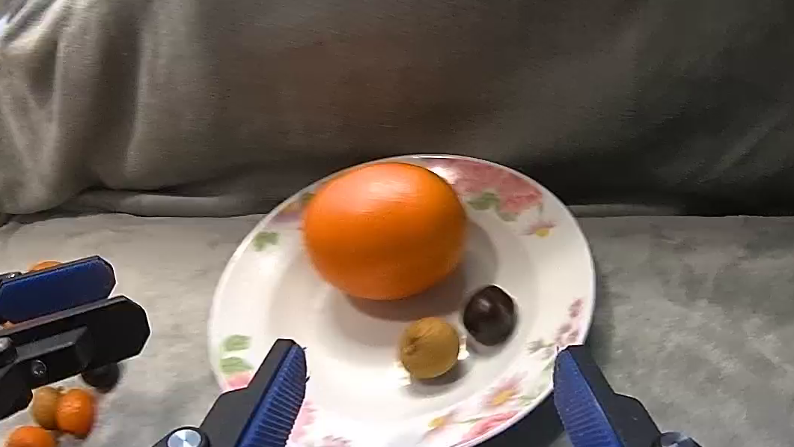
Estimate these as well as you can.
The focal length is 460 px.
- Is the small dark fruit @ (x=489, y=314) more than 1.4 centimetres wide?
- Yes
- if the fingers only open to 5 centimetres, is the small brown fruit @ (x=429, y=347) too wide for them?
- No
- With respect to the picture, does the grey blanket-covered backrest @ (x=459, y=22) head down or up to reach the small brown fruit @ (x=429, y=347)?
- Down
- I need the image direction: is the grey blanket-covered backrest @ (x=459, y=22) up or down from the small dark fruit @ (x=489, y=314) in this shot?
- Up
